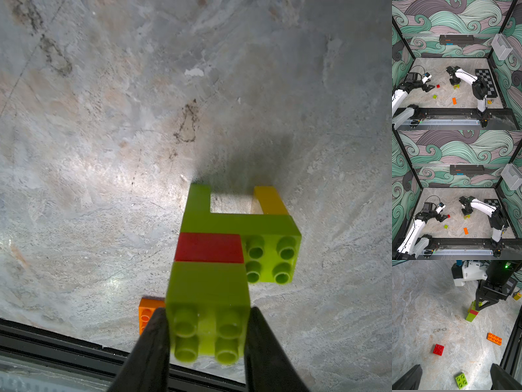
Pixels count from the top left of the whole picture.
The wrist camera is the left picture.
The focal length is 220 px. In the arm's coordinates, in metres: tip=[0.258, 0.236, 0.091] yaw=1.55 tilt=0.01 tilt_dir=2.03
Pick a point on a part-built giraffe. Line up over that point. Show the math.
Part-built giraffe: pixel (271, 224)
Where the gripper would land: (205, 319)
Gap right in the image ~ 0.036 m
Gap up in the image ~ 0.020 m
Image right, in the arm's axes = (cos(yaw), sin(yaw)) = (cos(1.55), sin(1.55)) = (0.021, 1.000)
Image up, in the arm's axes = (-sin(yaw), cos(yaw)) = (-1.000, 0.021)
Move = gap right * image right + gap up * image up = 0.036 * (0.021, 1.000) + 0.020 * (-1.000, 0.021) = (-0.019, 0.036) m
Target = tip + move = (0.258, 0.236) + (-0.019, 0.036) = (0.239, 0.272) m
Length of the move = sqrt((-0.019)**2 + 0.036**2) = 0.041 m
Already lined up (within 0.02 m)? 0.041 >= 0.02, so no
